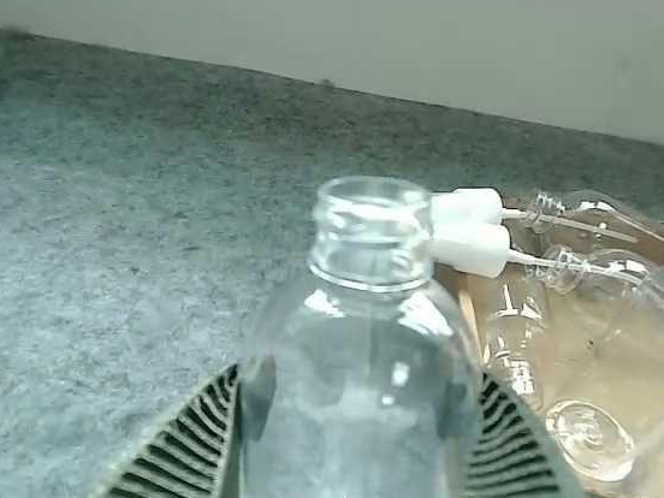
Of the point at column 43, row 122 and the point at column 197, row 93, nearest the camera position is the point at column 43, row 122.
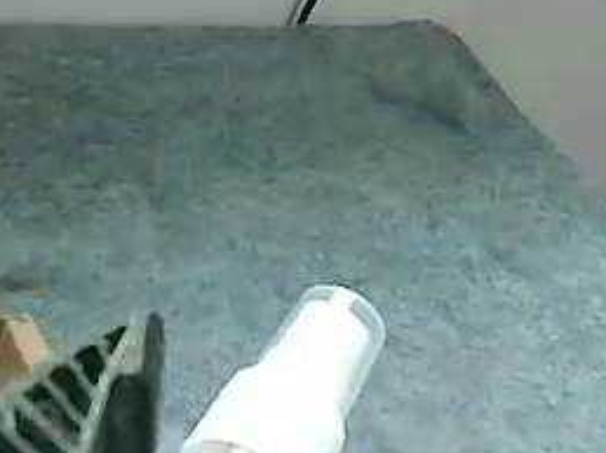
Of the point at column 322, row 71 and the point at column 177, row 193, nearest the camera position is the point at column 177, row 193.
